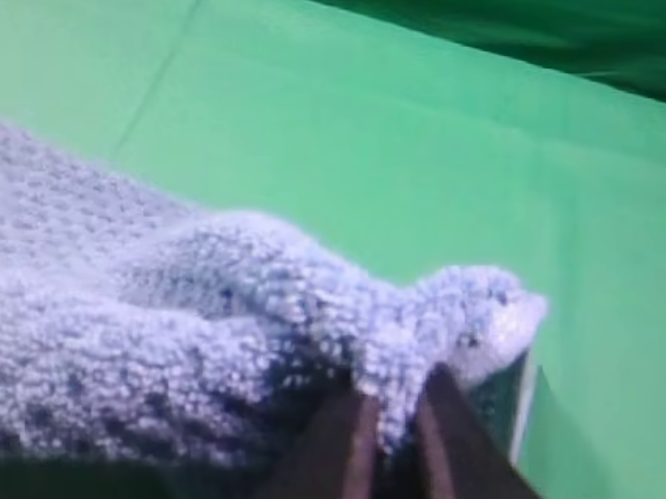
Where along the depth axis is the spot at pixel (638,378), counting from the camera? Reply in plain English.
Relative to the camera, the spot at pixel (638,378) sits at a depth of 38.4 cm.
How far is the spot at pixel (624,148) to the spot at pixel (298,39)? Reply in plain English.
Going straight from the spot at pixel (624,148) to the spot at pixel (298,39) covers 20.6 cm.
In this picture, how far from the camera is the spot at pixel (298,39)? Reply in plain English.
The z-distance from the camera to the spot at pixel (298,39) is 47.0 cm.
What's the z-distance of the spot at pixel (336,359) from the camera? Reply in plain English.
Measured from the camera, the spot at pixel (336,359) is 11.6 cm away.
